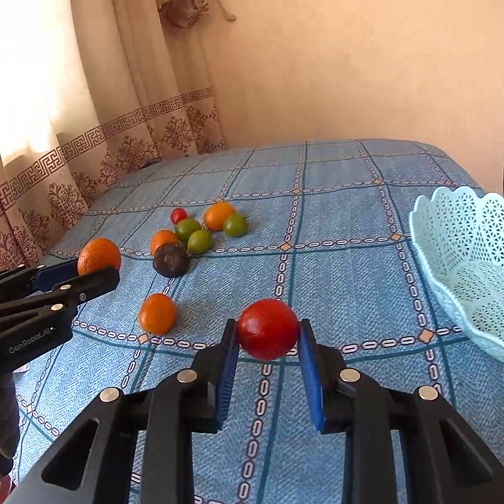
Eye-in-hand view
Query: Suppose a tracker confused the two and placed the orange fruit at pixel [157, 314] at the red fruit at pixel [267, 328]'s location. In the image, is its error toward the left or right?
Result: Right.
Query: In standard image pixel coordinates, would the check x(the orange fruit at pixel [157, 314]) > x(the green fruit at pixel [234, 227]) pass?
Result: No.
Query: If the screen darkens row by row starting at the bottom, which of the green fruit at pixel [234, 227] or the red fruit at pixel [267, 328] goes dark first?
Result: The red fruit.
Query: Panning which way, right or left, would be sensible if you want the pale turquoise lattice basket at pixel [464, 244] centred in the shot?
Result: Right.
